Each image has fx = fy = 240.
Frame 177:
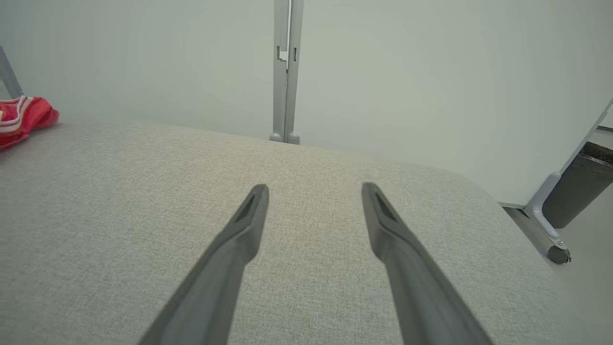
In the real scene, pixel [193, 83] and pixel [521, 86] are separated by 94 cm, point to point.
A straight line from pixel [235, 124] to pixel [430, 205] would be 63 cm long.
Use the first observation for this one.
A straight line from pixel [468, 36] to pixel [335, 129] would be 42 cm long.
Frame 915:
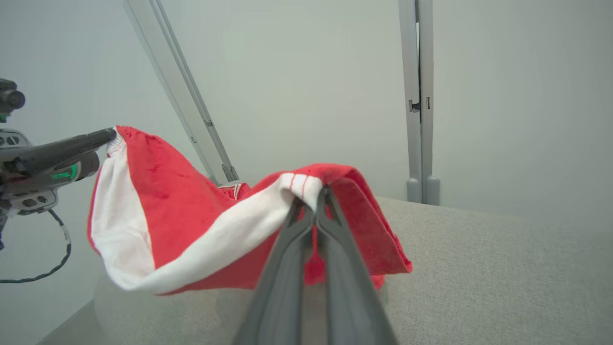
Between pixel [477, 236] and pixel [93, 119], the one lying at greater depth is pixel [93, 119].
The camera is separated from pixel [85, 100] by 80 cm.
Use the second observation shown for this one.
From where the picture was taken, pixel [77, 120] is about 79 cm away.
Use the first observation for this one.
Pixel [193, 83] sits 72 cm from the camera.
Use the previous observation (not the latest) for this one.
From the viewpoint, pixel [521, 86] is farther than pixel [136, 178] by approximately 33 cm.
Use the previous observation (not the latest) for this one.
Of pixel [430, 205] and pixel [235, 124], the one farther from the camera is pixel [235, 124].
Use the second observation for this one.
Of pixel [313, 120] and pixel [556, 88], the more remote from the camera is pixel [313, 120].
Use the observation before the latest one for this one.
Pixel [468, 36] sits 59 cm from the camera.
